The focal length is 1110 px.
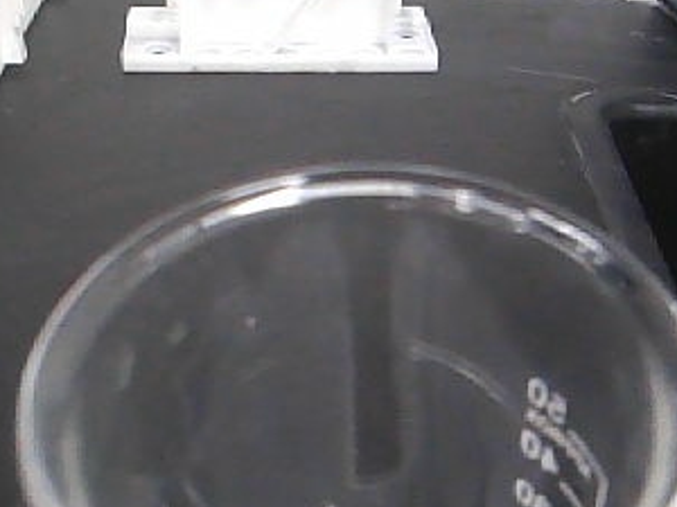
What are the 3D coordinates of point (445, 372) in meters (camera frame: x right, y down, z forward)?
(0.013, 0.014, 0.129)

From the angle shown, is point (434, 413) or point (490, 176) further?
point (490, 176)

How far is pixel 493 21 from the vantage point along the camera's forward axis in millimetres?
838

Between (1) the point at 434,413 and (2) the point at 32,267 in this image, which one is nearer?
(1) the point at 434,413

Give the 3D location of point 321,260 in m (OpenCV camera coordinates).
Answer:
(-0.002, 0.001, 0.129)

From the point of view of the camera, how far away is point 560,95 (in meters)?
0.732

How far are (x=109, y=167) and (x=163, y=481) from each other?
0.539 m

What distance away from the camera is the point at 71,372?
10.6cm

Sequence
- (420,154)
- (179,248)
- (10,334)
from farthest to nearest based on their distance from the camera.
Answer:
(420,154)
(10,334)
(179,248)

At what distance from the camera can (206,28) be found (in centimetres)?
76.6

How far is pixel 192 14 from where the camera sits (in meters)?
0.762

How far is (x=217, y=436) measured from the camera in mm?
126

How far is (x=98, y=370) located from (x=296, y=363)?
27 mm

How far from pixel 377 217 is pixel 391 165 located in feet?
1.680

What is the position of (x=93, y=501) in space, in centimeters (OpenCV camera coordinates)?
(-2.2, 2.3, 10.3)

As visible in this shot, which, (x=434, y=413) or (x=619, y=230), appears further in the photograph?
(x=619, y=230)

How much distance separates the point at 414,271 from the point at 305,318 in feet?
0.045

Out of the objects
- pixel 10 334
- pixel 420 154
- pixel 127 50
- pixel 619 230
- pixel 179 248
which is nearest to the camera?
pixel 179 248

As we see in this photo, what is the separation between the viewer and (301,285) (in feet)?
0.420

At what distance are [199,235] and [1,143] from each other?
577 millimetres

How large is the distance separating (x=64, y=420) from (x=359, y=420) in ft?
0.139

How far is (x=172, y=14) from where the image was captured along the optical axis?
766 mm

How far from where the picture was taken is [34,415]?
3.93 inches
